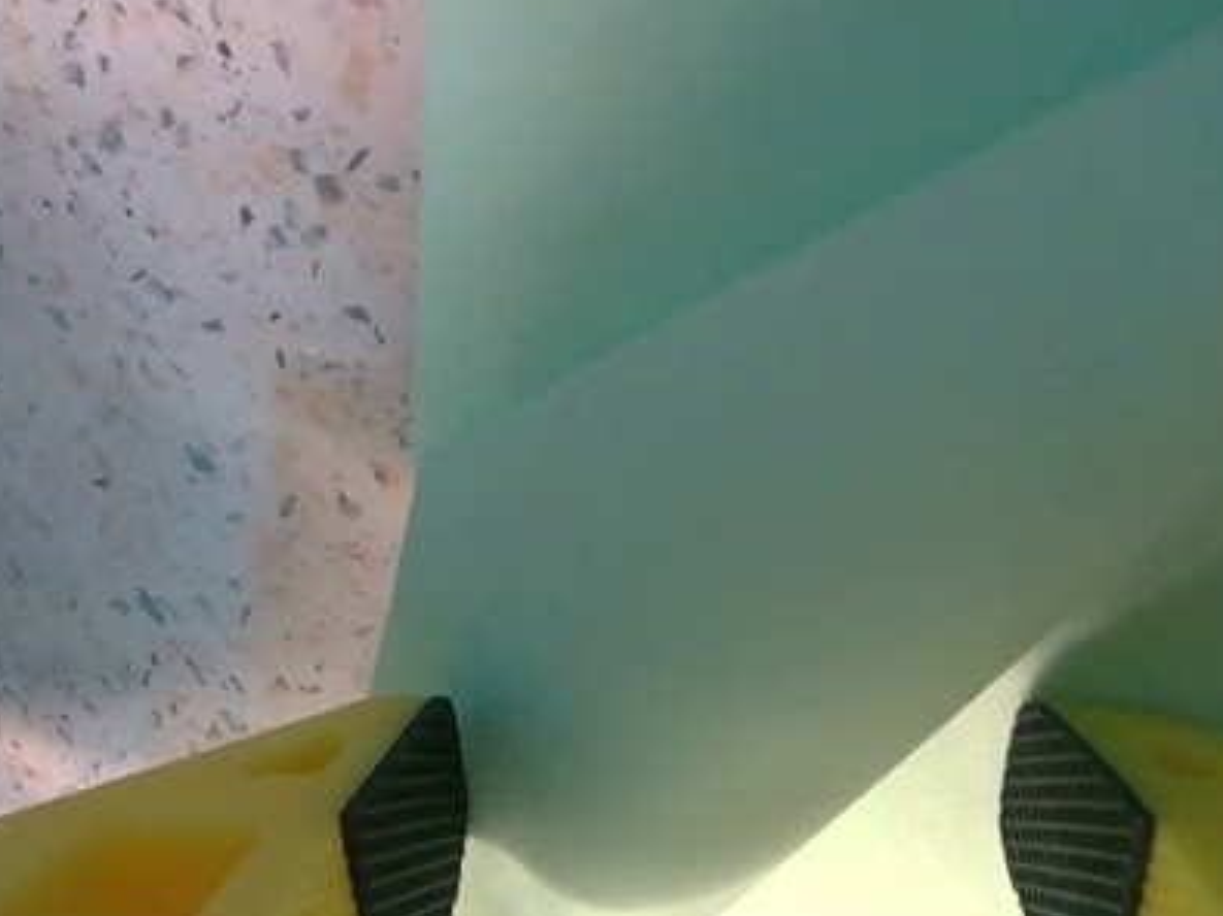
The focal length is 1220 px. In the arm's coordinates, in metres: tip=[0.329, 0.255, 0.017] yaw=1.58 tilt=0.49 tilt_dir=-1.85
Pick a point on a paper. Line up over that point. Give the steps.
Paper: at (908, 171)
Where the gripper would land: (787, 699)
Error right in the image ≈ 0.009 m
Error up in the image ≈ 0.045 m
Image right, in the arm's axes = (cos(yaw), sin(yaw)) = (cos(1.58), sin(1.58)) = (-0.009, 1.000)
Image up, in the arm's axes = (-sin(yaw), cos(yaw)) = (-1.000, -0.009)
Move = error right × image right + error up × image up = 0.009 × (-0.009, 1.000) + 0.045 × (-1.000, -0.009) = (-0.045, 0.009) m
Target = tip + move = (0.329, 0.255) + (-0.045, 0.009) = (0.284, 0.264) m
Distance to move = √((-0.045)² + 0.009²) = 0.046 m
Lined up to begin with (within 0.02 m)? 0.046 ≥ 0.02, so no
